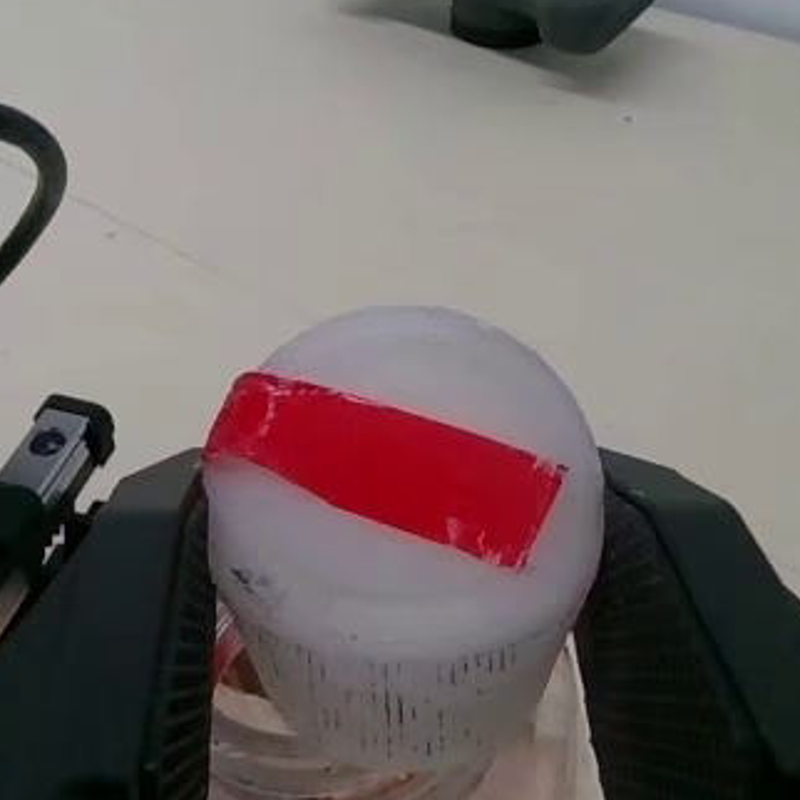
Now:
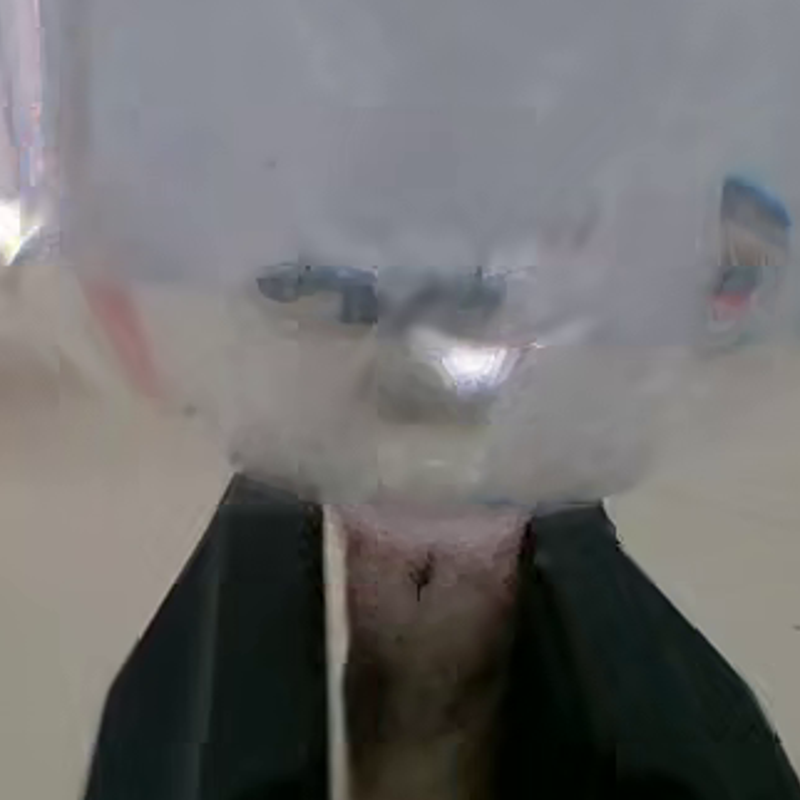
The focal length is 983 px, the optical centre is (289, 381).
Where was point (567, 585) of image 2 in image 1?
on the gripper
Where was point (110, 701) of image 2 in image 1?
on the gripper
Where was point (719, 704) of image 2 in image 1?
on the gripper
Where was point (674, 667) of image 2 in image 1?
on the gripper
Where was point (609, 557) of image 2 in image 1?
on the gripper
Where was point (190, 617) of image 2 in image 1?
on the gripper
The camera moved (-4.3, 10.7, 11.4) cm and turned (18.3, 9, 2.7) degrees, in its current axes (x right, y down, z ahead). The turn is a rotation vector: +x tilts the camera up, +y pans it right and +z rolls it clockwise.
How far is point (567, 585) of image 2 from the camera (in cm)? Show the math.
In image 1: it moves with the camera, so can't triangulate
Estimated depth ≈ 6.9 cm
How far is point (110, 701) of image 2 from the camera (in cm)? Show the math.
In image 1: it moves with the camera, so can't triangulate
Estimated depth ≈ 6.0 cm
